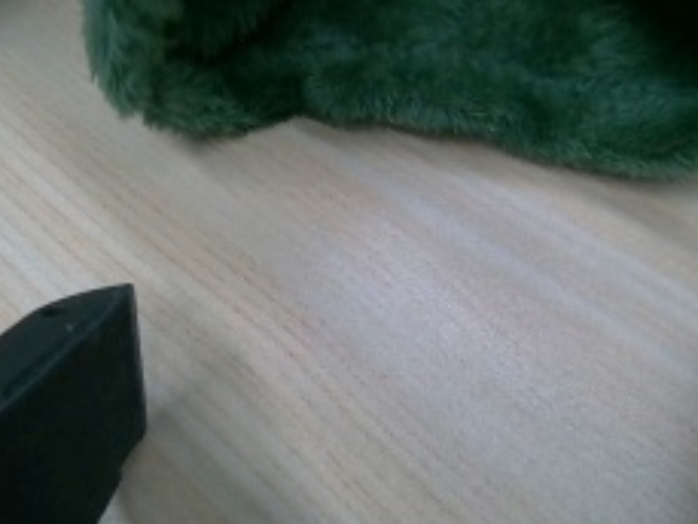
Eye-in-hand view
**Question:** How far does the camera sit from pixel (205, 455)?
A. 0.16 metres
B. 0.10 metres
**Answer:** B. 0.10 metres

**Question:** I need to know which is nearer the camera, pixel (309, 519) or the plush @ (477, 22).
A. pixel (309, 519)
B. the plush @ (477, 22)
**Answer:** A. pixel (309, 519)

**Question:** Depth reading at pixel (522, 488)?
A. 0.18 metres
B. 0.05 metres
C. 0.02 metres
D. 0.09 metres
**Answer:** D. 0.09 metres

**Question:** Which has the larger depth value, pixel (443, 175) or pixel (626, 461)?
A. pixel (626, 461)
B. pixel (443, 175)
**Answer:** B. pixel (443, 175)

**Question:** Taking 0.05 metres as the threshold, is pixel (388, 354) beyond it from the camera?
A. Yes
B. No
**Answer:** A. Yes

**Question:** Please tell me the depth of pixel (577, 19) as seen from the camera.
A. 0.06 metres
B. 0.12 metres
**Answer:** B. 0.12 metres

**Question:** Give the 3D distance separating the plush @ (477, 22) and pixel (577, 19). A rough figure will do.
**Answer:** 0.02 metres

